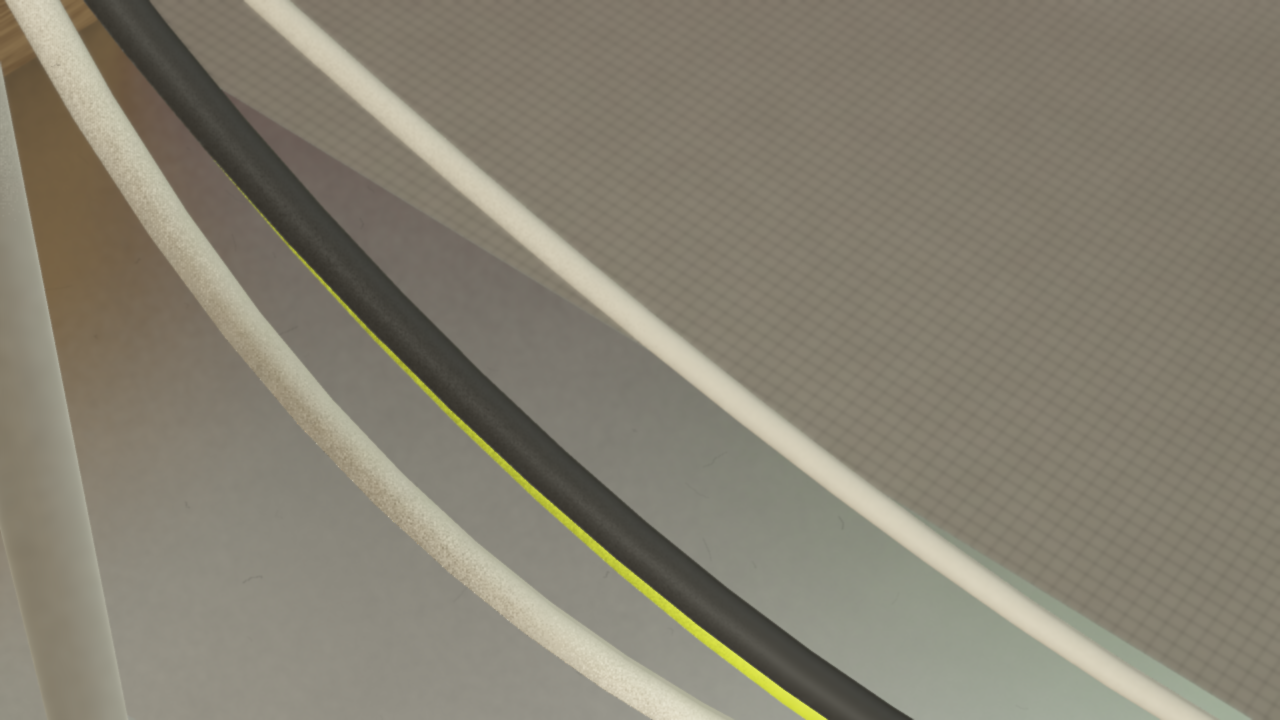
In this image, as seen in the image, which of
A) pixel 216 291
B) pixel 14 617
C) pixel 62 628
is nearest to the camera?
pixel 216 291

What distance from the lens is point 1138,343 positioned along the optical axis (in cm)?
186.4

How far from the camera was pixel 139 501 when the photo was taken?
0.67 metres

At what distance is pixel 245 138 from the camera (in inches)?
12.76

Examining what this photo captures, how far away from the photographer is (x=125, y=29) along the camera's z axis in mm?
315

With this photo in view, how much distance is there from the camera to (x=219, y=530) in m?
0.66

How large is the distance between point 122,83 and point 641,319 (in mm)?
547

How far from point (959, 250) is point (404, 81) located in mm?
570

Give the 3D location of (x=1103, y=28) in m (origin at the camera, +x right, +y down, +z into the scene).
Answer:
(0.492, -0.352, 2.180)

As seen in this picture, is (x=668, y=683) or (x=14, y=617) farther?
(x=14, y=617)

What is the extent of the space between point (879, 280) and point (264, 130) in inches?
45.71

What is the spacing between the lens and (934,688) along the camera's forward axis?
0.64m

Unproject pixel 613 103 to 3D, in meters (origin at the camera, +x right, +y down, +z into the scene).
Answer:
(-0.026, -0.254, 2.036)

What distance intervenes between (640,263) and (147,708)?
129.4 centimetres

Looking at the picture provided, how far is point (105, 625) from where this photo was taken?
0.47 m

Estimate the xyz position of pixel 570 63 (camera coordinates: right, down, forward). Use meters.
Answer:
(-0.070, -0.299, 2.073)

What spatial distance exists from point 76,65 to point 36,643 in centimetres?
17.8

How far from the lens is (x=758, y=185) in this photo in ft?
6.46

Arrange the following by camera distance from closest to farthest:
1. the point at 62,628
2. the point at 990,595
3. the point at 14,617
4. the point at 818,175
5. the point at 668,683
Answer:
the point at 990,595 → the point at 668,683 → the point at 62,628 → the point at 14,617 → the point at 818,175

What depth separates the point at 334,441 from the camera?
0.36 meters

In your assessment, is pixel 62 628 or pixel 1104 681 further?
pixel 62 628

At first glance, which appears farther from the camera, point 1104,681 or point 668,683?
point 668,683

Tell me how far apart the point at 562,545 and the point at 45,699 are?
220mm
